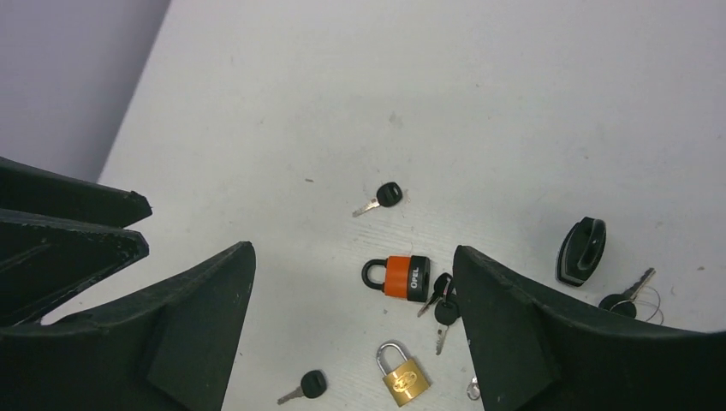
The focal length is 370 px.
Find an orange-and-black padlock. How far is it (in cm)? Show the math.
Position in the image: (404, 284)
Edge pixels: (393, 296), (397, 256)
Apparent span = sqrt((397 - 393)**2 + (296 - 256)**2) = 40 px
True span ~ 4.0 cm
Distance = focal length * true span / apparent span = 370 * 4.0 / 40 = 37.0 cm
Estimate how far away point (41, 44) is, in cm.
54.5
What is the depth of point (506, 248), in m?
0.368
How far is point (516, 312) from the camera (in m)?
0.091
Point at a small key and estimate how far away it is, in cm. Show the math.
Position in the image: (389, 194)
Edge pixels: (357, 216), (400, 187)
Apparent span = sqrt((400 - 357)**2 + (216 - 187)**2) = 52 px
True span ~ 5.9 cm
Distance = focal length * true span / apparent span = 370 * 5.9 / 52 = 42.0 cm
